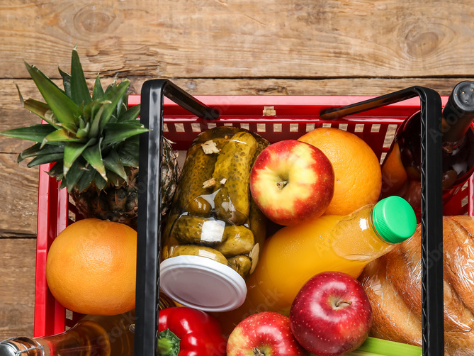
Prompt: Tell me the width of the plastic bottle of juice at x=323, y=252 in the real world.
Options: 5.4 in | 2.6 in
Response: 2.6 in

Prompt: How long is the glass jar of pickles, measured along its longest visible side?
Options: 11.0 in | 6.6 in | 4.0 in
Response: 6.6 in

Prompt: To grasp the pineapple, what opening width is needed?
Options: 1.8 in | 3.6 in | 0.9 in
Response: 3.6 in

Prompt: the glass jar of pickles, width
Options: 3.5 in | 5.3 in
Response: 3.5 in

Prompt: Where along the depth axis is the plastic bottle of juice at x=323, y=252, counting from the camera?
Options: 21.3 in | 40.9 in
Response: 21.3 in

